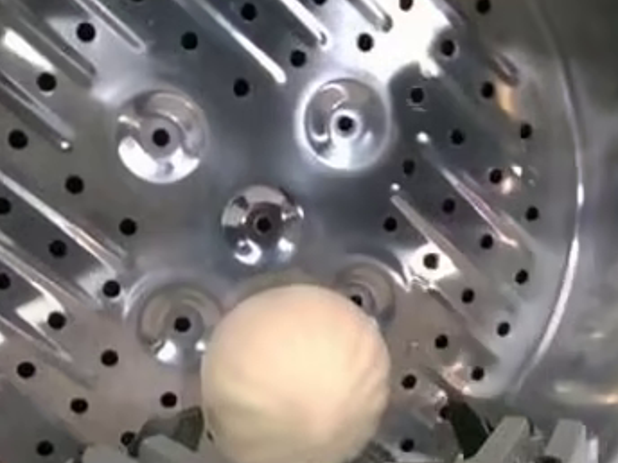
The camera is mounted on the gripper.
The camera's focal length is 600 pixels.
Locate a baozi with one point. If something is missing from the image, reply "missing".
(299,383)

what depth is the spot at pixel (599,24) at
21.7 centimetres

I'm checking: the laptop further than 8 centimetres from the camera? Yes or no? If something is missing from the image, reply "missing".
missing

